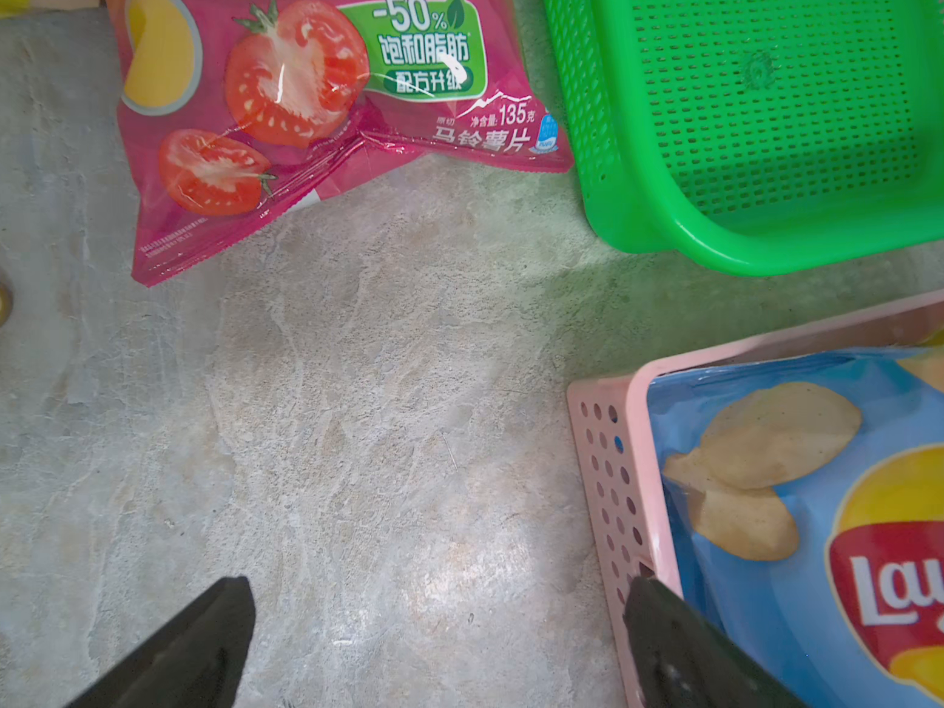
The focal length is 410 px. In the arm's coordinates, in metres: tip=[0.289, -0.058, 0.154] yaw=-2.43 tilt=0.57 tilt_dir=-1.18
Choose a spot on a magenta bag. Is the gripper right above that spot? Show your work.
Magenta bag: pixel (289, 90)
Spot straight below the gripper: (394, 471)
Offset right in the picture ≈ -0.046 m
Offset up in the picture ≈ 0.147 m
Picture right, in the arm's axes = (cos(yaw), sin(yaw)) = (cos(-2.43), sin(-2.43)) = (-0.757, -0.653)
Picture up, in the arm's axes = (-sin(yaw), cos(yaw)) = (0.653, -0.757)
Move = offset right · picture right + offset up · picture up = -0.046 · (-0.757, -0.653) + 0.147 · (0.653, -0.757) = (0.131, -0.081) m
Target = tip + move = (0.289, -0.058) + (0.131, -0.081) = (0.420, -0.139) m
Distance to move = √(0.131² + (-0.081)²) = 0.154 m
Lined up (within 0.02 m)? 0.154 ≥ 0.02, so no
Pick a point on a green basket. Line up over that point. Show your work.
Green basket: pixel (799, 125)
Spot straight below the gripper: (394, 471)
Offset right in the picture ≈ 0.295 m
Offset up in the picture ≈ 0.227 m
Picture right, in the arm's axes = (cos(yaw), sin(yaw)) = (cos(-2.43), sin(-2.43)) = (-0.757, -0.653)
Picture up, in the arm's axes = (-sin(yaw), cos(yaw)) = (0.653, -0.757)
Move = offset right · picture right + offset up · picture up = 0.295 · (-0.757, -0.653) + 0.227 · (0.653, -0.757) = (-0.075, -0.364) m
Target = tip + move = (0.289, -0.058) + (-0.075, -0.364) = (0.214, -0.422) m
Distance to move = √((-0.075)² + (-0.364)²) = 0.372 m
Lined up before the move (within 0.02 m)? 0.372 ≥ 0.02, so no
